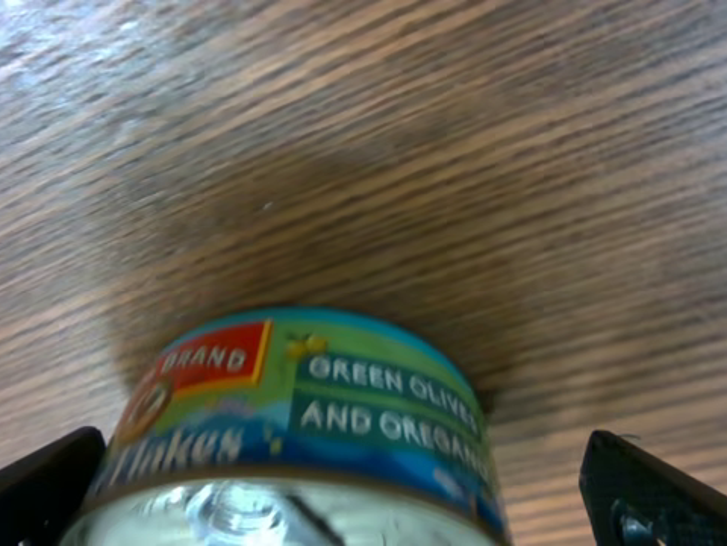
Query: Quick one: depth of the spot at pixel (221, 167)?
A) 7 cm
B) 13 cm
C) 23 cm
D) 4 cm
Result: A
Query: So how far is the spot at pixel (702, 342) from the spot at pixel (294, 328)?
A) 2 cm
B) 7 cm
C) 3 cm
D) 1 cm
Result: B
Query: camera to the spot at pixel (299, 187) distance pls
A) 7 cm
B) 3 cm
C) 2 cm
D) 15 cm
Result: A
Query: If I'm looking through this camera, how far away is the spot at pixel (291, 73)?
A) 6 cm
B) 13 cm
Result: A
